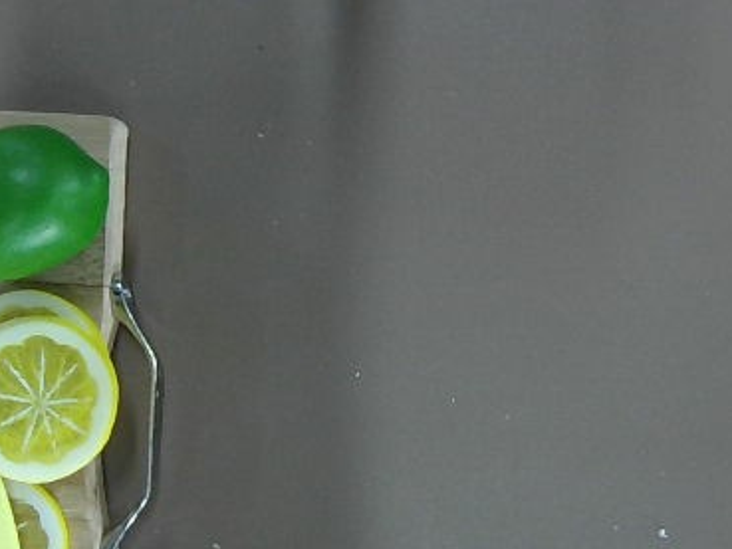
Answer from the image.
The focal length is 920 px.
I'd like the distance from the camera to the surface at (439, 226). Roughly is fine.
36 cm
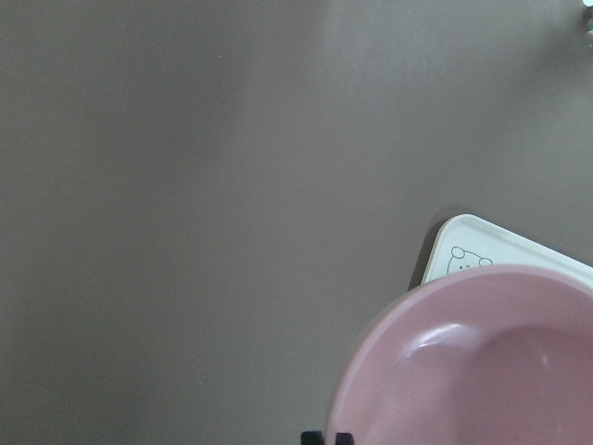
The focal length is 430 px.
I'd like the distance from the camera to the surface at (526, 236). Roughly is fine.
50 cm
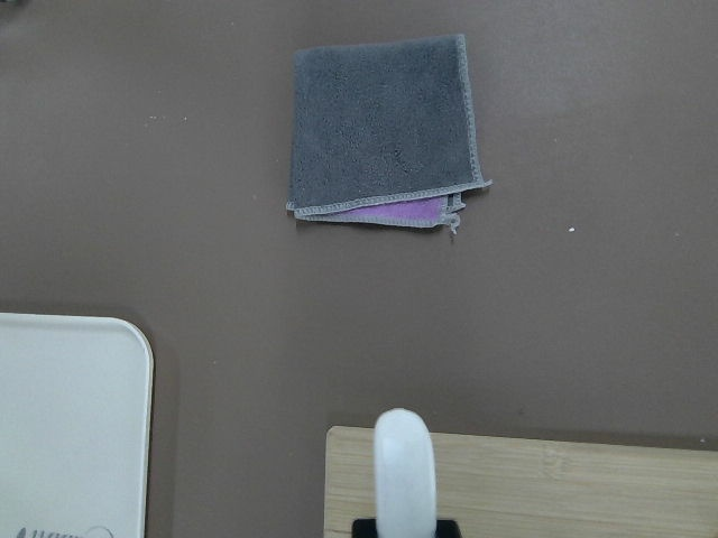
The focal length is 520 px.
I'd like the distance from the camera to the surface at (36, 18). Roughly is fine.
43 cm
